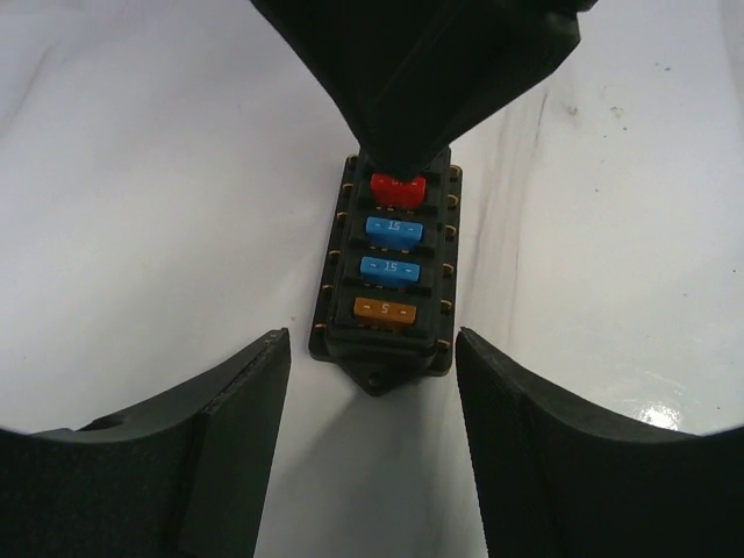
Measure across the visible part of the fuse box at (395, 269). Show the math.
Physical span ≈ 5.1 cm
Opposite edges: (323, 266), (456, 273)
Span in pixels = √((456 - 323)² + (273 - 266)²) = 133 px
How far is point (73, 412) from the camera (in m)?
0.16
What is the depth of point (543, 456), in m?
0.08
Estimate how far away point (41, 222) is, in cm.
19.5
